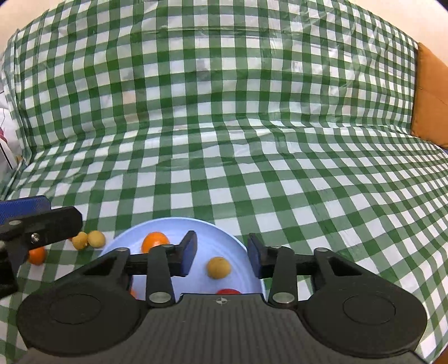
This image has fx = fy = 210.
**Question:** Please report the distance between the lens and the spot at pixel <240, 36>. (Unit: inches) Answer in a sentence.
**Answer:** In this image, the depth of the spot at pixel <240, 36> is roughly 16.4 in.

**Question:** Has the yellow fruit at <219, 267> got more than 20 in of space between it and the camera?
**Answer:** nope

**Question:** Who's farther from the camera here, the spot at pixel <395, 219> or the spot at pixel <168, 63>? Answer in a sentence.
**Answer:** Of the spot at pixel <395, 219> and the spot at pixel <168, 63>, the one sitting further away is the spot at pixel <168, 63>.

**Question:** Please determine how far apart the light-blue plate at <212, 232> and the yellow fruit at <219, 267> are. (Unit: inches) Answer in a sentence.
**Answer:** The distance separating the light-blue plate at <212, 232> and the yellow fruit at <219, 267> is roughly 2.0 in.

